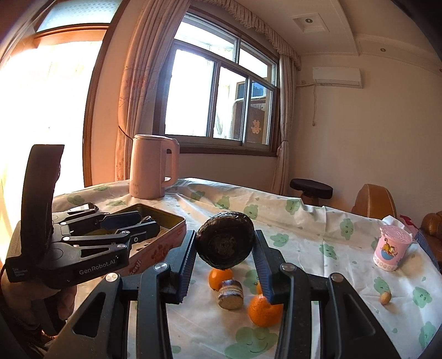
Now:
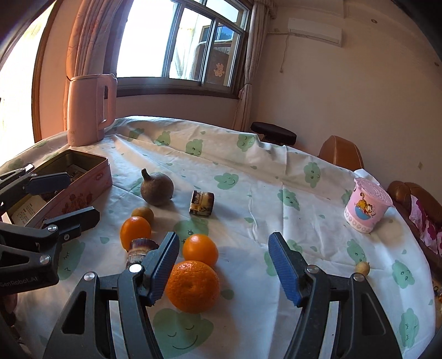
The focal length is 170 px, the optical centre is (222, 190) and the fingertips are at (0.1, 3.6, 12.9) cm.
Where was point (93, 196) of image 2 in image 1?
[173, 247]
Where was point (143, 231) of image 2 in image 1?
[229, 275]
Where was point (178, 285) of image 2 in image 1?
[260, 306]
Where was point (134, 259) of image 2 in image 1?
[228, 292]
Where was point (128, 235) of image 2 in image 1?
[217, 278]
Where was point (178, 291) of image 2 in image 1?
[260, 310]
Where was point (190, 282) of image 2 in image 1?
[269, 304]
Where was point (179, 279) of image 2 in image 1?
[261, 302]
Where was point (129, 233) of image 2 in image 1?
[219, 276]
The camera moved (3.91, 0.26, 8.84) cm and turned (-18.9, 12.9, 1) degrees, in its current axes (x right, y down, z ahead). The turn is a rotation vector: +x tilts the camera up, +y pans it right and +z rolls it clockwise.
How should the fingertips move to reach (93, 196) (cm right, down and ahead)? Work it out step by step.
In image 1: (173, 247)
Lens distortion: too large to triangulate
Depth by eye ~ 20.6 cm
Right of the camera ~ -20.0 cm
Down from the camera ~ 1.0 cm
Offset = (right, down, depth) - fingertips = (-20.0, 1.0, 20.6) - (0.1, 3.6, 12.9) = (-20.1, -2.6, 7.7) cm
If I closed now, would that point be between the fingertips? no
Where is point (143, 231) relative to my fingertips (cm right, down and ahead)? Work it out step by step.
In image 1: (229, 275)
Lens distortion: too large to triangulate
Depth by eye ~ 16.0 cm
Right of the camera ~ -8.3 cm
Down from the camera ~ 4.3 cm
Offset = (right, down, depth) - fingertips = (-8.3, 4.3, 16.0) - (0.1, 3.6, 12.9) = (-8.4, 0.7, 3.1) cm
If I closed now, would that point be between the fingertips? no
